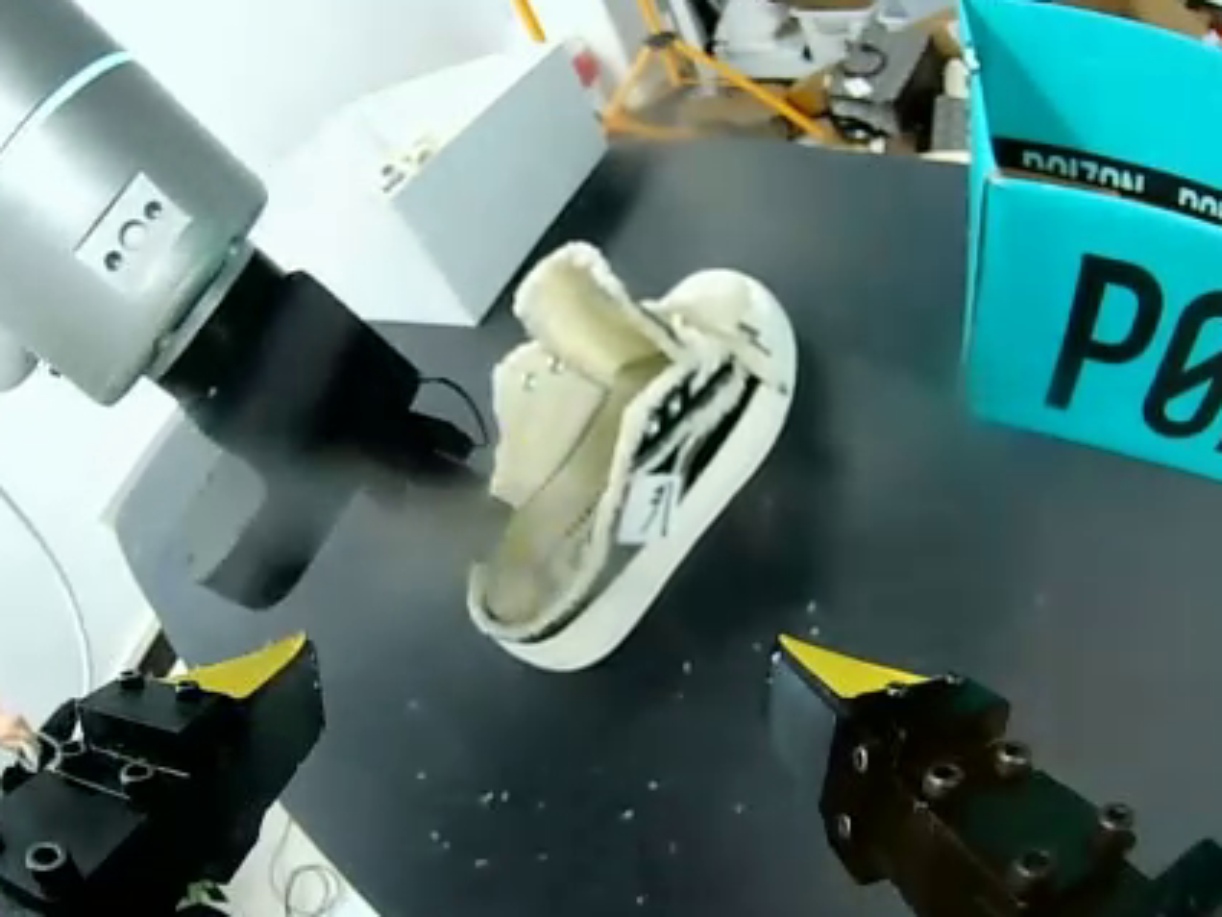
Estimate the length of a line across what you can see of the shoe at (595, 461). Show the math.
Physical size ≈ 12.9 cm
Endpoints: (498, 443), (739, 488)
Size in pixels = sqrt((739 - 498)^2 + (488 - 443)^2) = 245 px
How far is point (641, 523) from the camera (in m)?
0.278
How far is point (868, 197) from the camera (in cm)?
41.9
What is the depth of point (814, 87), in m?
1.755
